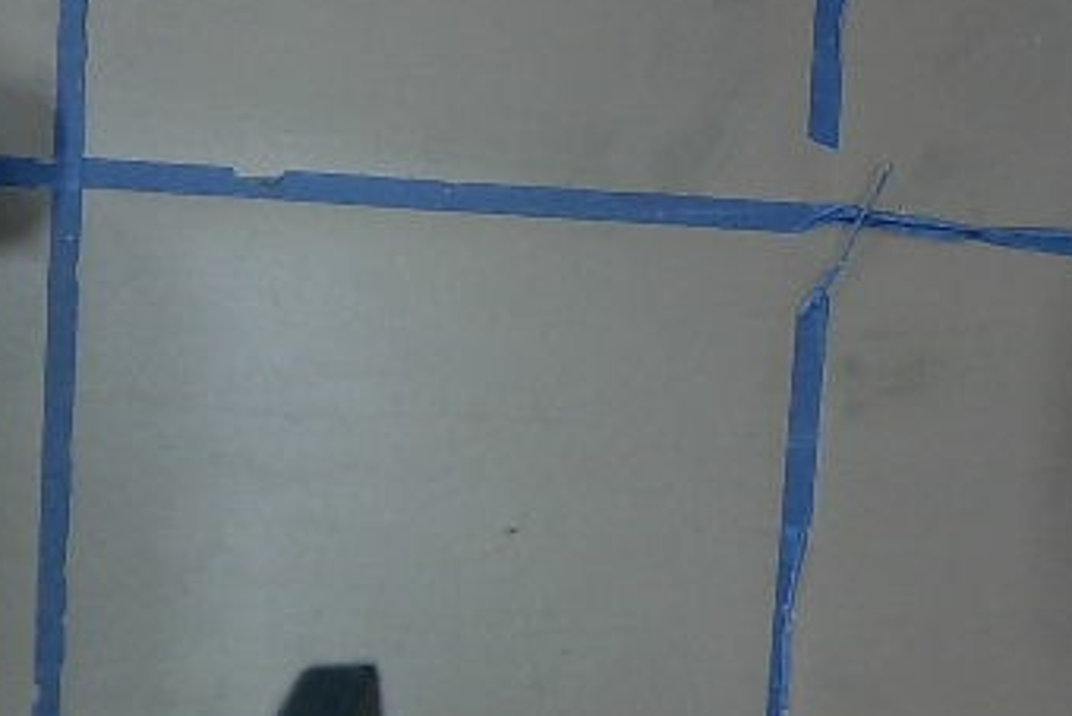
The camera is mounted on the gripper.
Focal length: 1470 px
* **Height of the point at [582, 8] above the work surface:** 0 mm
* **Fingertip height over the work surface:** 311 mm
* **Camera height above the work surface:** 468 mm
